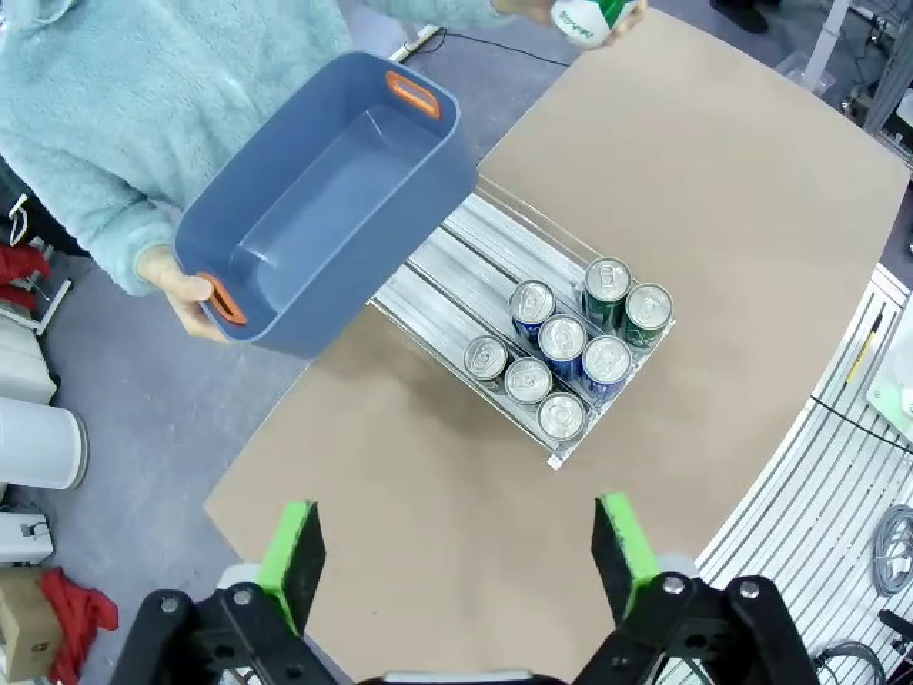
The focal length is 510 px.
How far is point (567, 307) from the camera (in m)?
0.678
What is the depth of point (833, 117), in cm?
64.3
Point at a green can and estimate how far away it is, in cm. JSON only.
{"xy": [607, 281], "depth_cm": 53.6}
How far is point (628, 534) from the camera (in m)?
0.119
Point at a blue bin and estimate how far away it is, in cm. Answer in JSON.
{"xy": [360, 164], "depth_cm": 56.3}
